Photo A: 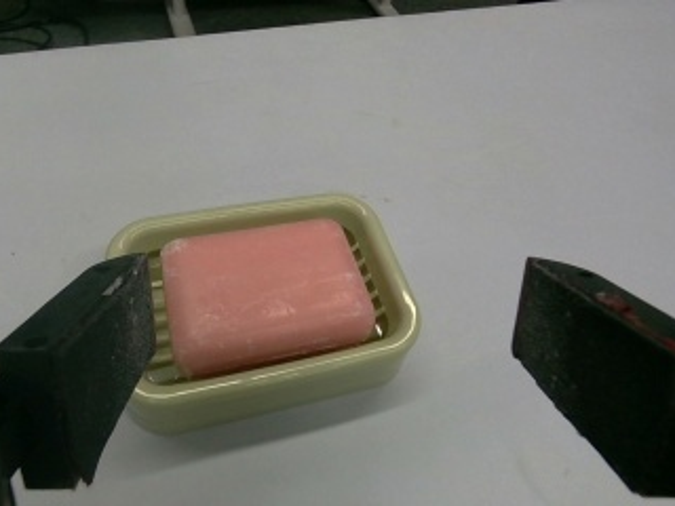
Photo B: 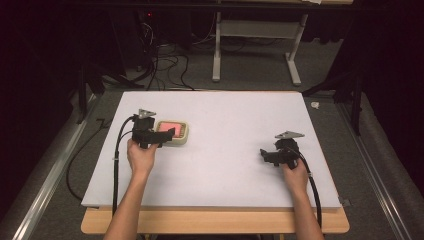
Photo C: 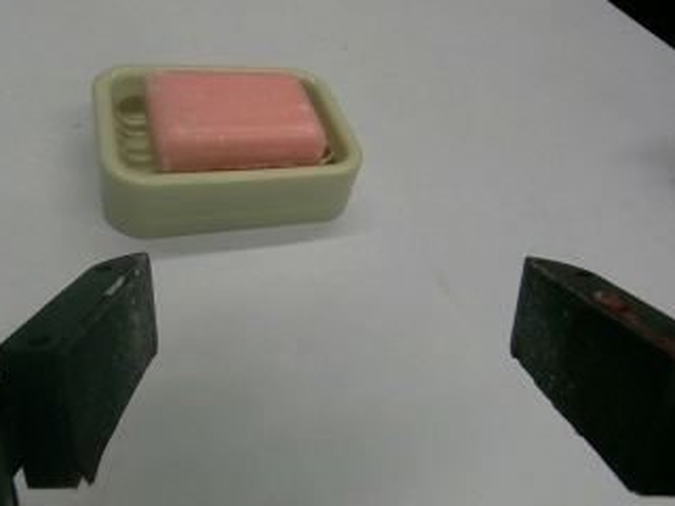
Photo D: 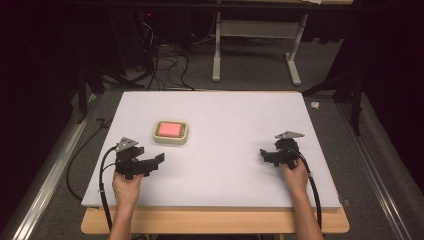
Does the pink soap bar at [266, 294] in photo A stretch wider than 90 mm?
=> Nope
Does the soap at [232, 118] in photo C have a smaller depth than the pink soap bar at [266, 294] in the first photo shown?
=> Nope
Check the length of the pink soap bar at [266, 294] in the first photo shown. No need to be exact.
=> 75 mm
